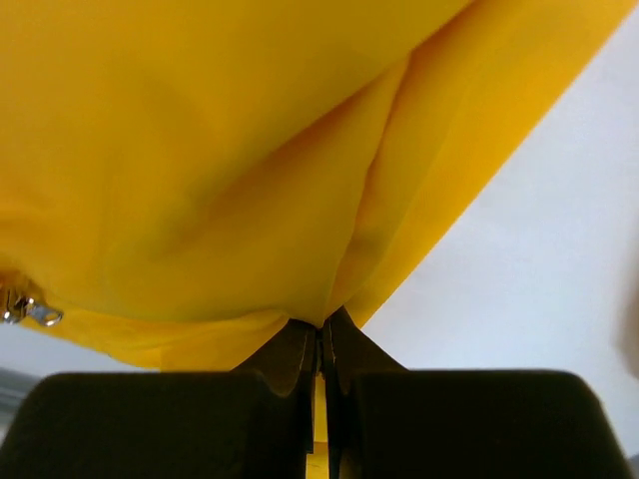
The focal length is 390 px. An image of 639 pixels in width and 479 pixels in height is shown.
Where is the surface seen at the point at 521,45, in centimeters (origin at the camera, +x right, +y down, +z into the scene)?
(5.5, -5.7, 11.1)

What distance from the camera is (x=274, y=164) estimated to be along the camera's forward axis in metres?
0.13

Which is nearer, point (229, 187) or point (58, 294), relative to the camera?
point (229, 187)

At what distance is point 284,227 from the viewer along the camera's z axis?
5.12 inches

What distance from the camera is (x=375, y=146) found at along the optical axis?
117 millimetres

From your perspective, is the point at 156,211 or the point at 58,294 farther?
the point at 58,294

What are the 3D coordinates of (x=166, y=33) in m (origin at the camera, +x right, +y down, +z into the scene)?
(-0.046, -0.060, 0.111)

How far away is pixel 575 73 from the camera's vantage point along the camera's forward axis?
0.394 ft

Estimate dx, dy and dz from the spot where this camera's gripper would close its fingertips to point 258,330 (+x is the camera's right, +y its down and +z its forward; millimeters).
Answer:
(-25, 14, 12)

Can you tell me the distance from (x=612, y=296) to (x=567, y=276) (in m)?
0.03

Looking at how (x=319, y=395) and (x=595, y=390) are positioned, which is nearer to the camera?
(x=319, y=395)

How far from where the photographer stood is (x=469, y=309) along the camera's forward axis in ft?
0.63

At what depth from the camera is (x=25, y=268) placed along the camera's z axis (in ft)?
0.57

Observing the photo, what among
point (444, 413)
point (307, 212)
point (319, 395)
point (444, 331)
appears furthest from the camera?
point (444, 331)

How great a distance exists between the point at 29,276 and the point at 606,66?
9.44 inches

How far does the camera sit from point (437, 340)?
207mm

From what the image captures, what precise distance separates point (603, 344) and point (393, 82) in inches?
7.22

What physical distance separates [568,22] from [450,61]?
3.4cm

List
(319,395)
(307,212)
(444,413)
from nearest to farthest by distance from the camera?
(444,413), (319,395), (307,212)

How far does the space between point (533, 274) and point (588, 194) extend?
4.3 centimetres

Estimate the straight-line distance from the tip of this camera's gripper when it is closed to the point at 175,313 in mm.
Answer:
63

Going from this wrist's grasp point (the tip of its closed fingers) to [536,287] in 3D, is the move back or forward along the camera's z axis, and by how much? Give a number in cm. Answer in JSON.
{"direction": "forward", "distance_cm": 3.0}

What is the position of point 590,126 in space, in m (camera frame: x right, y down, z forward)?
(0.090, -0.040, 0.132)

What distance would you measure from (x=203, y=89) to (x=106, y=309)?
0.375ft

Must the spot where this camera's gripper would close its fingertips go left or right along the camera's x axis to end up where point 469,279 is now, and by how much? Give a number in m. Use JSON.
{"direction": "right", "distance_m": 0.068}

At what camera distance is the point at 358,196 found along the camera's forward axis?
124 mm

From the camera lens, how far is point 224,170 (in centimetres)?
12.7
